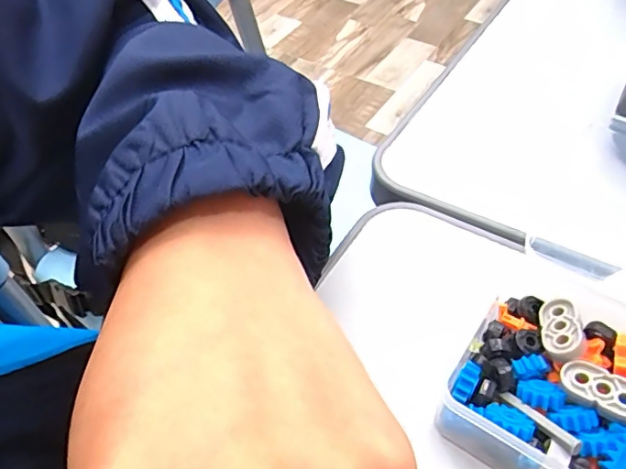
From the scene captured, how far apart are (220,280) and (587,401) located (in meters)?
0.118

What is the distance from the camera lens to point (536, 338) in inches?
7.02

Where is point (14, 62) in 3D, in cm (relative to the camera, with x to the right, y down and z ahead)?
(-12.2, -7.0, 21.5)

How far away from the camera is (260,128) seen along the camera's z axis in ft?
0.584

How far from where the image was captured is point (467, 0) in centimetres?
166.3

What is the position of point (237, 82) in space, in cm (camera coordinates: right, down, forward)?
(-2.8, -5.6, 19.4)

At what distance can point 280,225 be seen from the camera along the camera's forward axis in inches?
6.17

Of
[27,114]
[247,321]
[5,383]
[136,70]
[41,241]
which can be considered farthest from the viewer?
[41,241]

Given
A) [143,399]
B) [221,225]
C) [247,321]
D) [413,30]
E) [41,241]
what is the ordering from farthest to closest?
[413,30]
[41,241]
[221,225]
[247,321]
[143,399]

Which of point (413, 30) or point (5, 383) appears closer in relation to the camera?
point (5, 383)

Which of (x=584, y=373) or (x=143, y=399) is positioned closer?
(x=143, y=399)

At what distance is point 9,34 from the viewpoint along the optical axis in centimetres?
21.2

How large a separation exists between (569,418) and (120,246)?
0.142m

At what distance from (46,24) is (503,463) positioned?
0.248 m

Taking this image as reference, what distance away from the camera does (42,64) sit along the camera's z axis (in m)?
0.225

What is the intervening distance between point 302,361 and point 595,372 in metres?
0.102

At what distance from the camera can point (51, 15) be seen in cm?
22.8

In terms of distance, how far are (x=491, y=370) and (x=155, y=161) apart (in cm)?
12.5

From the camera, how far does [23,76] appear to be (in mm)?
217

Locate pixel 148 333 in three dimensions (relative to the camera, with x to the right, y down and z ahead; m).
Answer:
(-0.037, 0.022, 0.118)

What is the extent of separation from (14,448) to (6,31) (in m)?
0.216

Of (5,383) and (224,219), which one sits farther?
(5,383)

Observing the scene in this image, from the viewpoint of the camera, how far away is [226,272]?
0.134 meters
